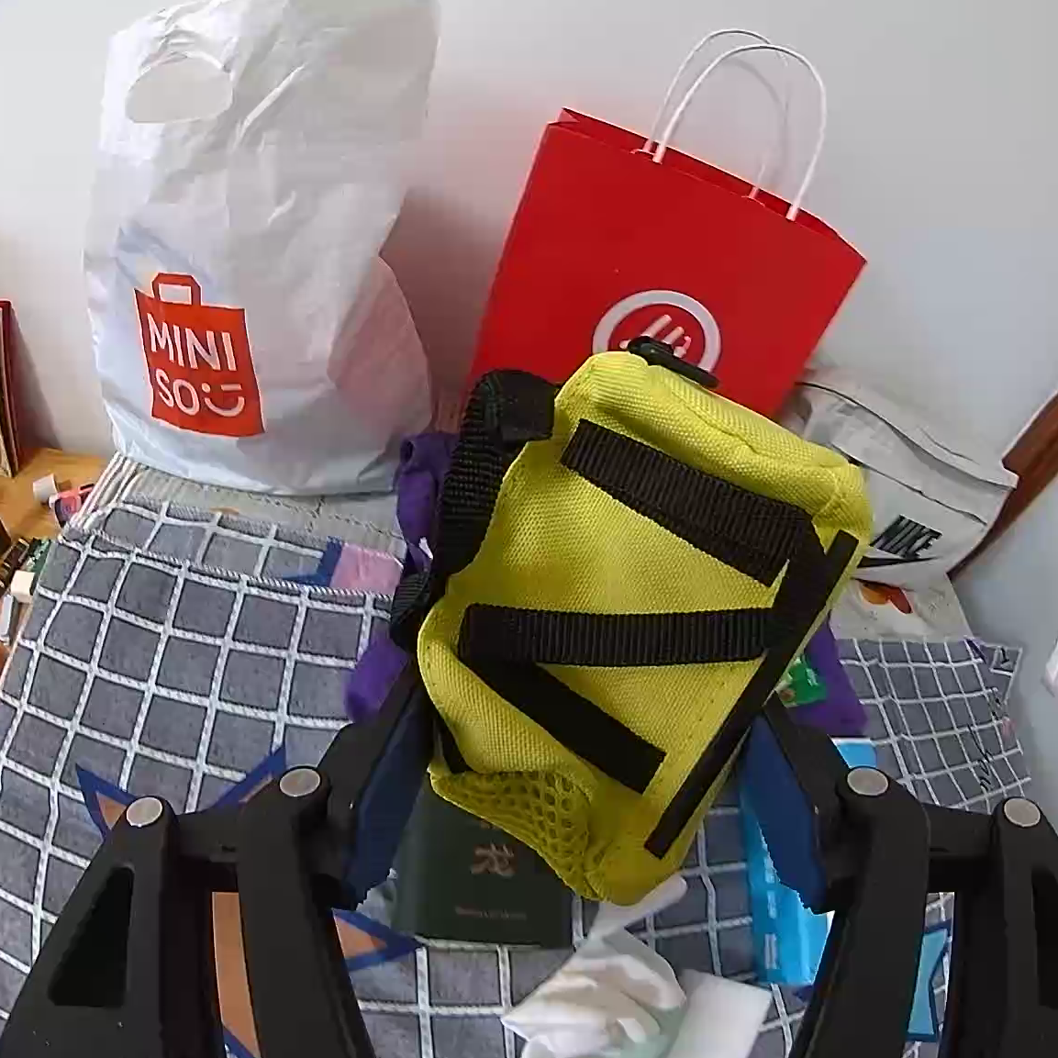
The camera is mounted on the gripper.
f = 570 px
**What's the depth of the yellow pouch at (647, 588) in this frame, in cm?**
The camera is 9.6 cm from the yellow pouch at (647, 588).

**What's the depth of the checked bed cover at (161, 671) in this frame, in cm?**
The camera is 25.2 cm from the checked bed cover at (161, 671).

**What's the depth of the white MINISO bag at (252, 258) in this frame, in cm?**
The camera is 20.6 cm from the white MINISO bag at (252, 258).

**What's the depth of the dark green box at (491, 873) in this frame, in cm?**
The camera is 20.8 cm from the dark green box at (491, 873).

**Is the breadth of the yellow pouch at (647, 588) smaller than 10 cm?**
Yes.

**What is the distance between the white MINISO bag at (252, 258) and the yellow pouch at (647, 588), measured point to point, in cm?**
Best guess: 23.8 cm.

